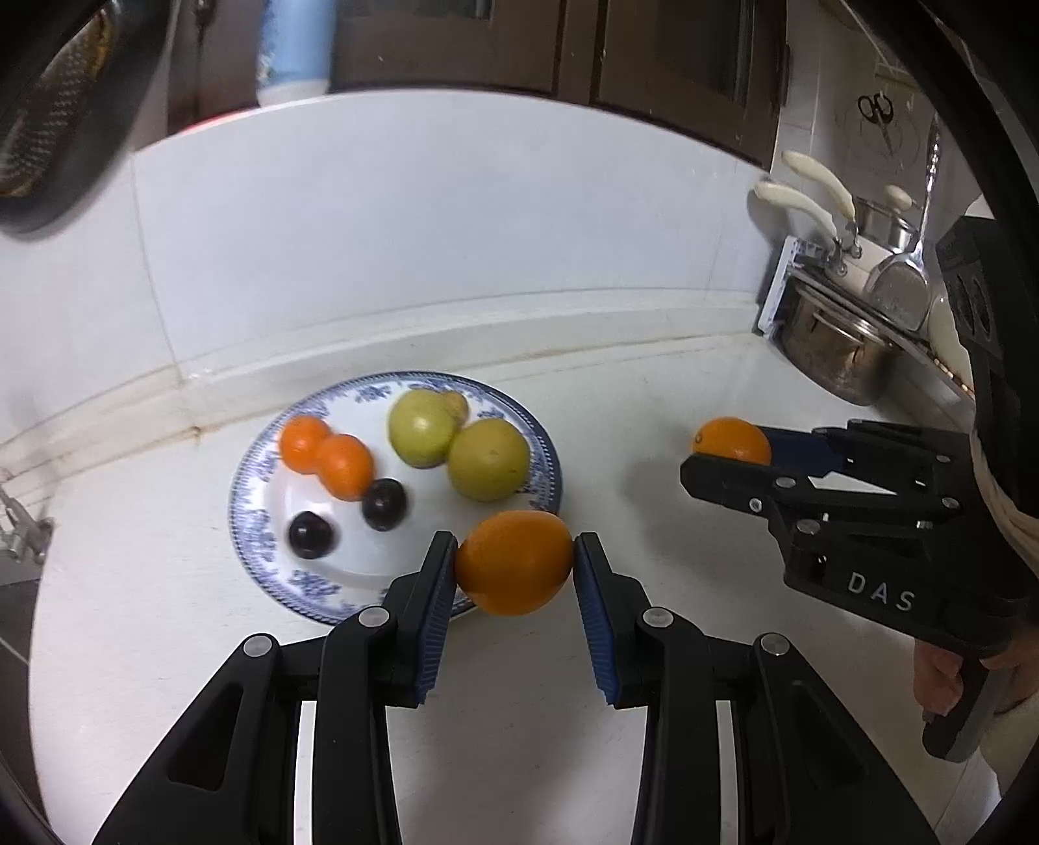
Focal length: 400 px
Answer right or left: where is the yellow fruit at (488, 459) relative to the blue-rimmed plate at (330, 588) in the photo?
Right

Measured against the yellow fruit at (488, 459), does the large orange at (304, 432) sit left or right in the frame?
Left

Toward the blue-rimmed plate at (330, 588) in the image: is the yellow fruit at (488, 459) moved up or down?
Down

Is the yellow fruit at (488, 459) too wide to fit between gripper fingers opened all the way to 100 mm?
No

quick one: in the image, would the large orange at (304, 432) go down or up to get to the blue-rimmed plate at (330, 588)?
Down

